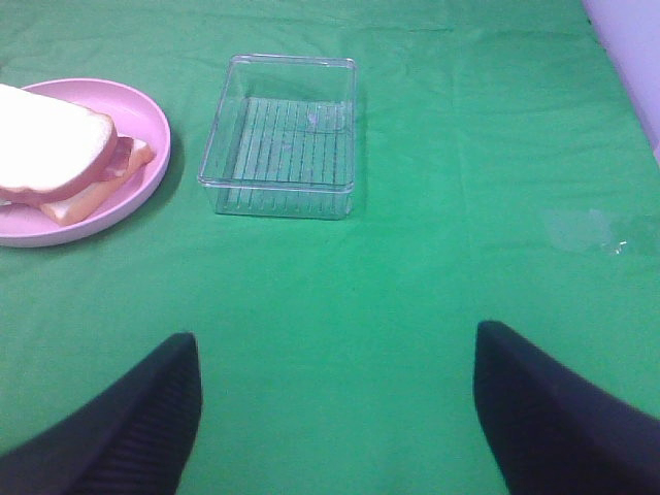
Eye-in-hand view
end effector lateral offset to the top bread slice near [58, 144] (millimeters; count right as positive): -224
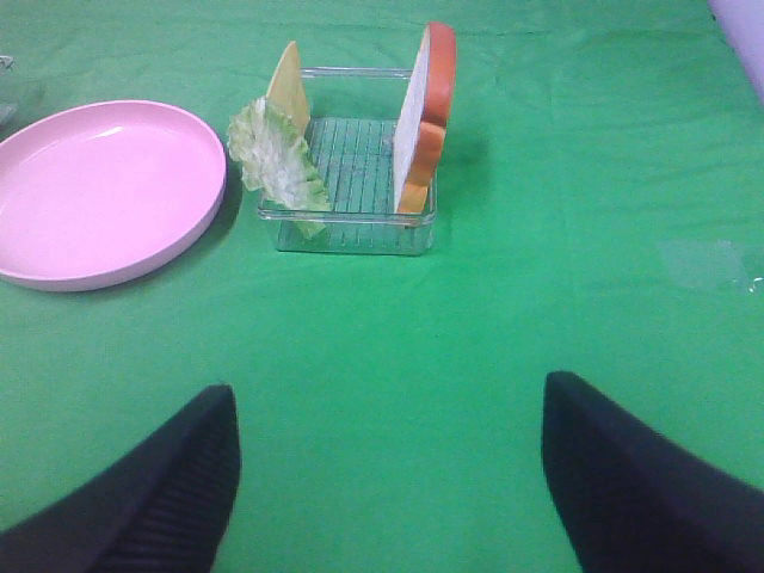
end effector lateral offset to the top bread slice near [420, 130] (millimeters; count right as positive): 33
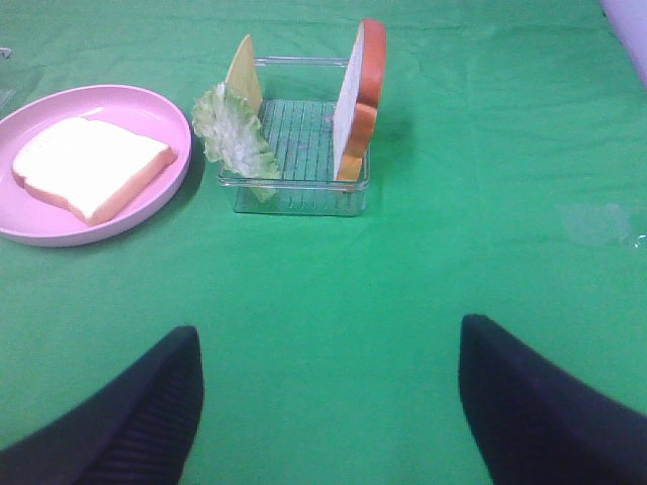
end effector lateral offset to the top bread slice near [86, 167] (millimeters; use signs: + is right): -213
